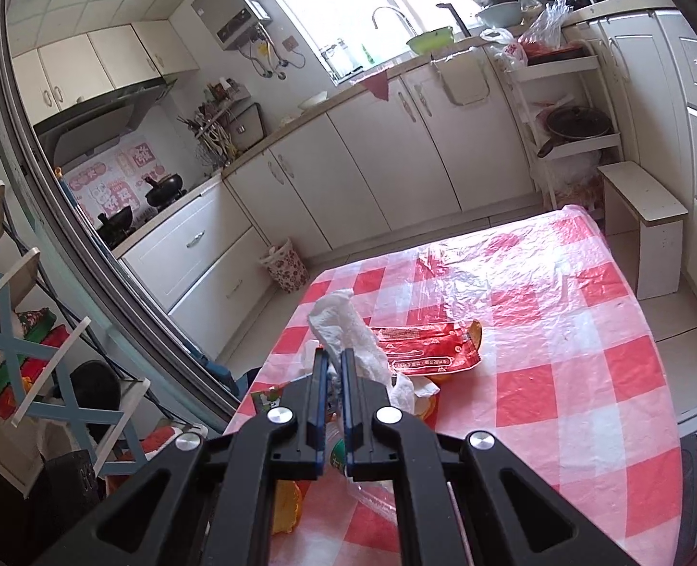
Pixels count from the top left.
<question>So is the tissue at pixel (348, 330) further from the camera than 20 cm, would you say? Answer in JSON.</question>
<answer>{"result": false}</answer>
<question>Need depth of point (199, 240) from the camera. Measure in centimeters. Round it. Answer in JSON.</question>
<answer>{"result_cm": 132}</answer>
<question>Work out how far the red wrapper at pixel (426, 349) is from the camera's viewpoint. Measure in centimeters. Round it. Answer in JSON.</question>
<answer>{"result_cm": 26}</answer>
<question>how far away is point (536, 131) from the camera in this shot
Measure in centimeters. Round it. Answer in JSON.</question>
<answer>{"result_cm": 77}</answer>
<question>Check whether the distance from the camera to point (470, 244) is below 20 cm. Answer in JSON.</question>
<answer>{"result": false}</answer>
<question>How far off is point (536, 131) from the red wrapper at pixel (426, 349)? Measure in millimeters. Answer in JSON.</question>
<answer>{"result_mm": 969}</answer>
